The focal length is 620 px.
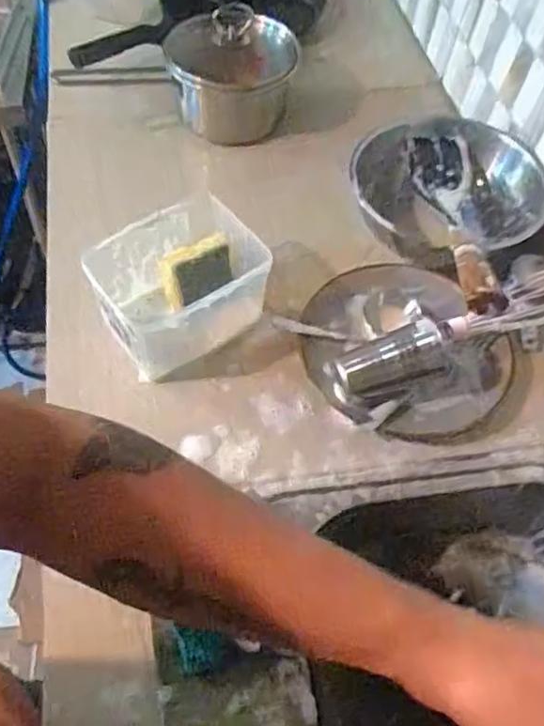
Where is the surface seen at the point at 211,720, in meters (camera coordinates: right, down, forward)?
(-0.049, 0.285, 0.473)

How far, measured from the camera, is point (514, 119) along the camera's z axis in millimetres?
793

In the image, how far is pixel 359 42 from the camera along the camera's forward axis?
1052 millimetres

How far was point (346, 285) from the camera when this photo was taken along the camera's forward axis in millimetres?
725

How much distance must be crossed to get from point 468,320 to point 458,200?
0.169 metres

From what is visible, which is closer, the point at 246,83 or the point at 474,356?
the point at 474,356

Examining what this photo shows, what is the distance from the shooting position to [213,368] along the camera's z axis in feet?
2.183

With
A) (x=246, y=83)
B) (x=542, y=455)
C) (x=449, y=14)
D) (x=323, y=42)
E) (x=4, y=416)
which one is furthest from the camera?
(x=323, y=42)

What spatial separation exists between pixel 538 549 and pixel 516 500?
7.3 centimetres

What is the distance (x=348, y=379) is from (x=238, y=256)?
0.175 meters

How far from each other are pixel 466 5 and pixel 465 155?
0.260 meters

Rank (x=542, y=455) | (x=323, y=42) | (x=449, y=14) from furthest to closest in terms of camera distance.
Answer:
(x=323, y=42), (x=449, y=14), (x=542, y=455)

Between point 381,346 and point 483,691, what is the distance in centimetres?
37.2

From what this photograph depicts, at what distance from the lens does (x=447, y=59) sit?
3.069 feet

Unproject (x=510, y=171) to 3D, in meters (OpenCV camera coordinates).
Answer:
(0.274, -0.220, 0.755)

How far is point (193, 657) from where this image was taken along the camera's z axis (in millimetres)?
494

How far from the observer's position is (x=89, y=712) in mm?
466

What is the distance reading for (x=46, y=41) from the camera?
1129mm

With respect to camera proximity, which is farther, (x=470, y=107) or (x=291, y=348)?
(x=470, y=107)

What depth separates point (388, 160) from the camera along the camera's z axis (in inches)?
30.88

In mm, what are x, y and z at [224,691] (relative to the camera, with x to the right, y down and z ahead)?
(-40, 267, 484)

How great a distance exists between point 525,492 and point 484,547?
0.077 meters

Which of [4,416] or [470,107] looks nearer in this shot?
[4,416]
